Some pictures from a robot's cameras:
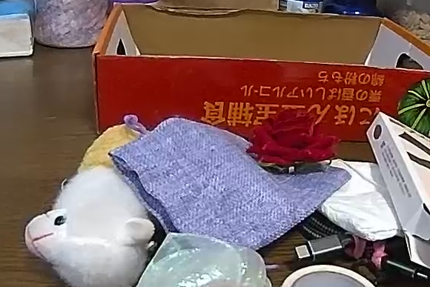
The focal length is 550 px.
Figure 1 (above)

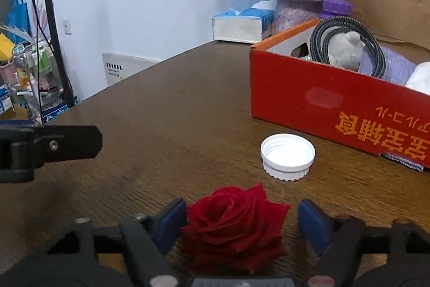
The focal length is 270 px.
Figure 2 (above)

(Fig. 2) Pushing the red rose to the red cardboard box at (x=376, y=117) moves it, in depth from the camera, farther
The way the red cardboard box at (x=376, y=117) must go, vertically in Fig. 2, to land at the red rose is down.
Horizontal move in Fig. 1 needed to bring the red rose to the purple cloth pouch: left.
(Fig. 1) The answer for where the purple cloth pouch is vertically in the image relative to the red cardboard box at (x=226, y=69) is down.
